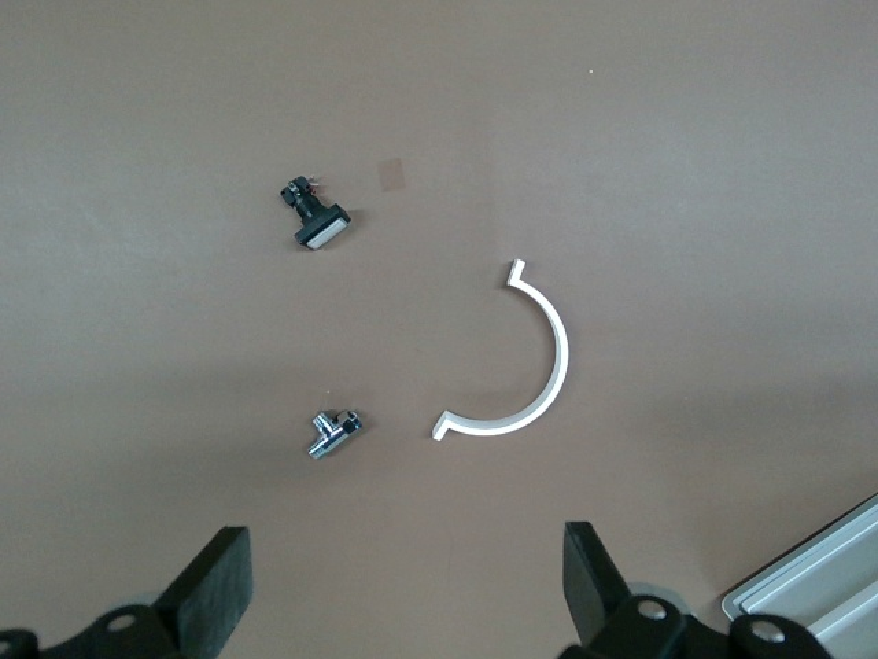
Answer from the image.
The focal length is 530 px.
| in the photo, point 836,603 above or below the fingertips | below |
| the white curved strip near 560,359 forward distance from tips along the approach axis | 36.3 centimeters |
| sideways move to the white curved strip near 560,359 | 12.5 centimeters to the right |
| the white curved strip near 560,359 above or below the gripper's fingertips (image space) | above |
